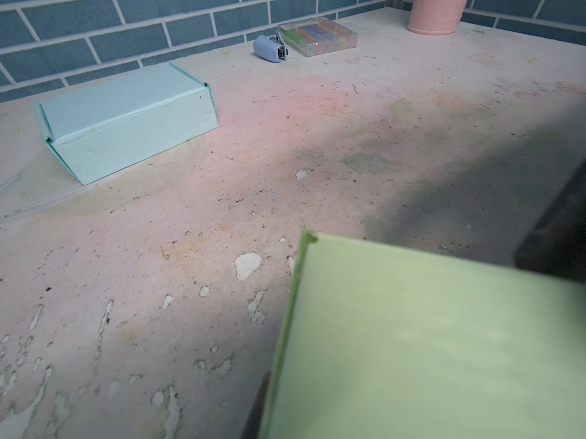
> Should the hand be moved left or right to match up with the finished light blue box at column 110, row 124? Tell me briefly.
Left for the finished light blue box at column 110, row 124.
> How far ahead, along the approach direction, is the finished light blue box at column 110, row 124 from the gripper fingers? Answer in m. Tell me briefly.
0.187 m in the pointing direction.
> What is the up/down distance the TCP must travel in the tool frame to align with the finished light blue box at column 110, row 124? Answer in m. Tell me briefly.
Approximately 0.075 m up.
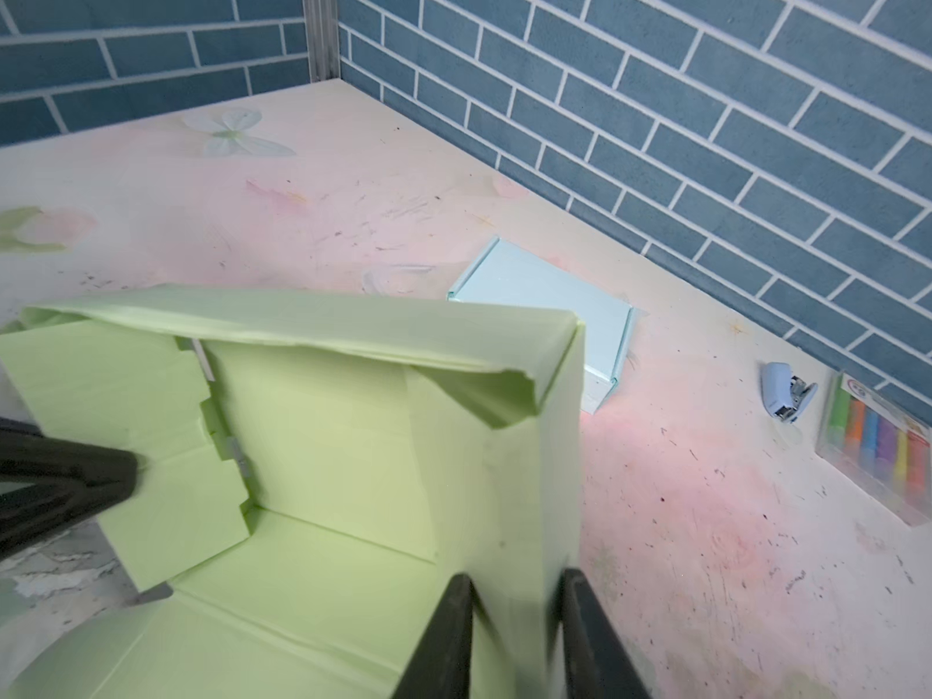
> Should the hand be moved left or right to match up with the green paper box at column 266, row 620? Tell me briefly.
Left for the green paper box at column 266, row 620.
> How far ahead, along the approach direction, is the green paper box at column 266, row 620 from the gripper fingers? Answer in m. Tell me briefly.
0.031 m in the pointing direction.
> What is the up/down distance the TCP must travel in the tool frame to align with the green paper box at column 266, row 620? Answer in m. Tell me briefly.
Approximately 0.059 m down.
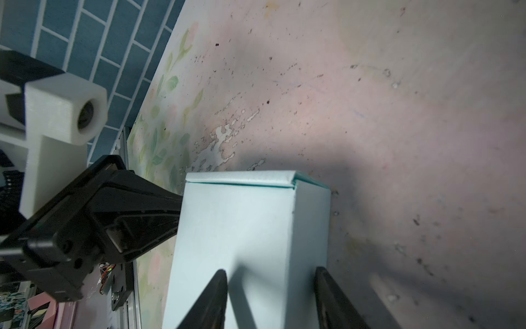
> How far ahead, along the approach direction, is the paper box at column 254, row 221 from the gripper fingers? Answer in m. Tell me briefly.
0.010 m in the pointing direction.
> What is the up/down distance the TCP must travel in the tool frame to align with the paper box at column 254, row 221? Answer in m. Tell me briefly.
Approximately 0.026 m up.
